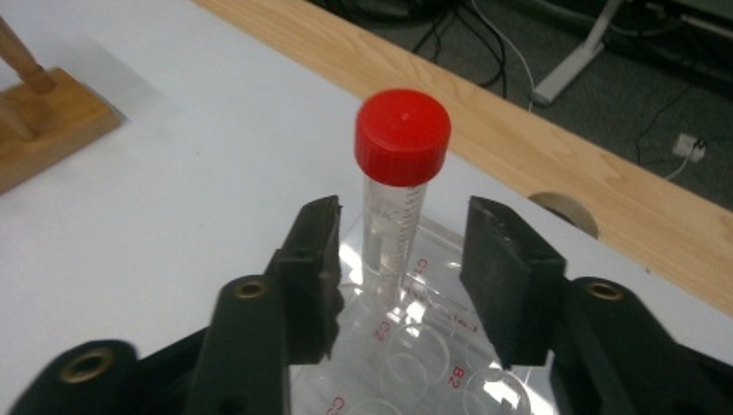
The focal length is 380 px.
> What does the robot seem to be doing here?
It looks like it's lining up to grasp or release a capped tube at a clear plastic plate.
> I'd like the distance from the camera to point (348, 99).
27.2cm
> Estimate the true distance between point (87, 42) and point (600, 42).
157.6cm
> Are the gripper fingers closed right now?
No, the fingers are open with a gap between them.
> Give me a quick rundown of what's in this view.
A dark two-finger gripper is open around a clear tube with a red screw cap, above a clear plastic plate with red labels on a white table with a wooden edge.
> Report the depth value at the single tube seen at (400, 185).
8.4cm
